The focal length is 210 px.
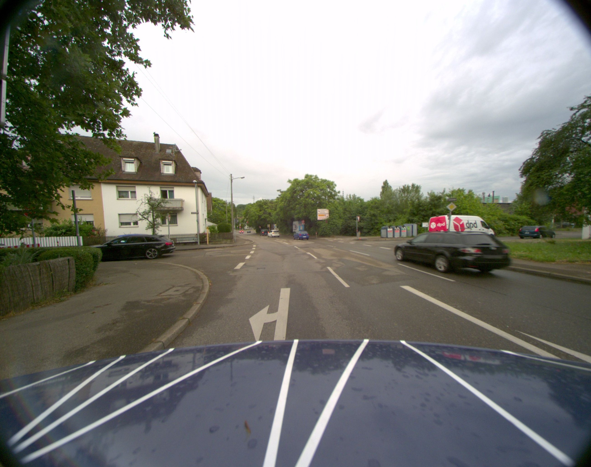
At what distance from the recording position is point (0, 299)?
357 cm

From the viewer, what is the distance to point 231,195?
31231mm

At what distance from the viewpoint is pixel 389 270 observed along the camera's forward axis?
838cm

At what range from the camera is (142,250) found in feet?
39.6

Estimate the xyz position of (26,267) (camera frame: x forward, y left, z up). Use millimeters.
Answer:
(5458, 7095, -839)

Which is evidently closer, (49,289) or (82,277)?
(49,289)

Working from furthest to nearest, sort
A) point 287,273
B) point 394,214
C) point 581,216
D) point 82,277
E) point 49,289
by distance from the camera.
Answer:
point 394,214
point 581,216
point 287,273
point 82,277
point 49,289

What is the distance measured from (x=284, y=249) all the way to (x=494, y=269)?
13.8 m

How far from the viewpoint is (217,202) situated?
74.2 meters

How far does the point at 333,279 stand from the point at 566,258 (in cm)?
918

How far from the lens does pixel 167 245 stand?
1262cm

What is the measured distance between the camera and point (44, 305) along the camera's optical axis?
14.0 ft

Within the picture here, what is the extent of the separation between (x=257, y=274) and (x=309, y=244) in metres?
15.4

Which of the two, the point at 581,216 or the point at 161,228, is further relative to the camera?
the point at 161,228

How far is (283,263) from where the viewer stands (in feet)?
35.1

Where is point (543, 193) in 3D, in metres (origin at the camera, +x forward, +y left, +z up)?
(11.40, -13.56, 2.32)

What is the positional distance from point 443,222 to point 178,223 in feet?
87.7

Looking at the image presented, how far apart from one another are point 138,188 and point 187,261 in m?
15.7

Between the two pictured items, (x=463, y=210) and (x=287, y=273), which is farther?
(x=463, y=210)

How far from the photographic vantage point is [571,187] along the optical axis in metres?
9.27

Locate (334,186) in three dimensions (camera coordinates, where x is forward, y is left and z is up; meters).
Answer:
(35.46, -6.41, 8.34)

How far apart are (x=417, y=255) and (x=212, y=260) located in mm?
10380

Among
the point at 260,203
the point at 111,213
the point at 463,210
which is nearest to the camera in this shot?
the point at 111,213
